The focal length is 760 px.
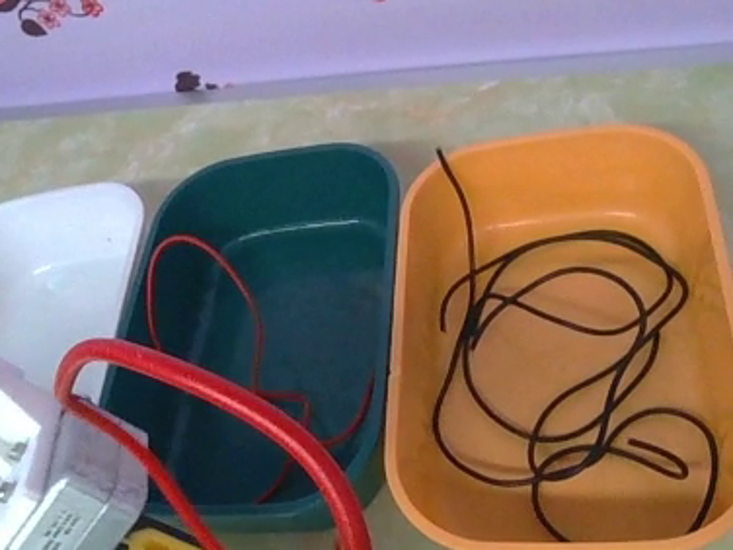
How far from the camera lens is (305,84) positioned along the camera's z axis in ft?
2.173

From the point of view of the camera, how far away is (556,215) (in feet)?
1.575

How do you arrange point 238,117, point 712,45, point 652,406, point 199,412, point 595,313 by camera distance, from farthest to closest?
point 238,117 > point 712,45 > point 199,412 > point 595,313 > point 652,406

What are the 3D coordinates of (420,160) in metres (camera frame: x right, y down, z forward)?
(0.038, -0.081, 0.557)

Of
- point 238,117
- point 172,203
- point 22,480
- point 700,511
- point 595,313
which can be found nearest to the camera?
point 22,480

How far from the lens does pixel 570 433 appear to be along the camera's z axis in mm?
399

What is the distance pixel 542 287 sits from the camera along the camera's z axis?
0.459 meters

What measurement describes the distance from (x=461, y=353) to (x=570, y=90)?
22.8 centimetres

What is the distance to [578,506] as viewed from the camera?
375 mm

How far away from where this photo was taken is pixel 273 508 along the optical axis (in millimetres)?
355

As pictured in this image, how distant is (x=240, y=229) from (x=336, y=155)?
9.6 cm

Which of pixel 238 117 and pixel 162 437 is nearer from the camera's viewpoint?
pixel 162 437

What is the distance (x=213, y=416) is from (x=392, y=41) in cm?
34.0

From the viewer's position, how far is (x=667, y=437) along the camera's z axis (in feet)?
1.259

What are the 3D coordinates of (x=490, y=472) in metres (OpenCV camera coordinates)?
(0.066, 0.105, 0.397)

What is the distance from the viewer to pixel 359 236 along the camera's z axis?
52.1 cm

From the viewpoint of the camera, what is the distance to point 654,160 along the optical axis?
0.434 m

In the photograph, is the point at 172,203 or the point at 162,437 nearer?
the point at 162,437

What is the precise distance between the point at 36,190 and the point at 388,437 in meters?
0.454

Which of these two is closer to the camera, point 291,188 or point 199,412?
point 199,412

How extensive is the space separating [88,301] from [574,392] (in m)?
0.354

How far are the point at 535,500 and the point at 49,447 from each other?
0.257 metres

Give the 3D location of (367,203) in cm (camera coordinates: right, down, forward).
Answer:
(0.0, -4.6, 50.9)
